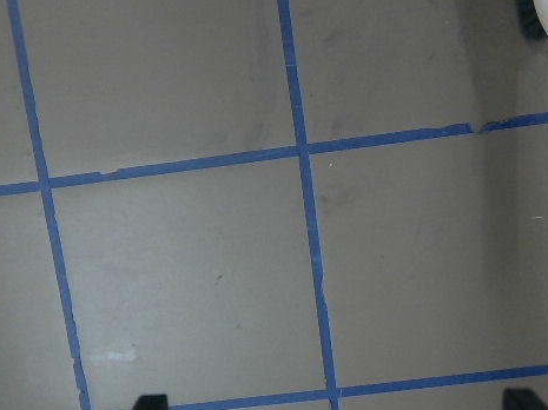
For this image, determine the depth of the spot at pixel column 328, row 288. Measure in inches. Roughly 20.5 inches from the viewpoint.
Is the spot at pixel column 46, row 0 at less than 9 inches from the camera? No
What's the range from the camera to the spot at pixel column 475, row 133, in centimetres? Maybe 49.0 centimetres.
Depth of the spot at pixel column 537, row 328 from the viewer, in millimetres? 513 millimetres or so.
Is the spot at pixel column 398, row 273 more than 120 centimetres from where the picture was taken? No
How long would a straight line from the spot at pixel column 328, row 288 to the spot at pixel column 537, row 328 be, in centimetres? They're about 20.5 centimetres apart.
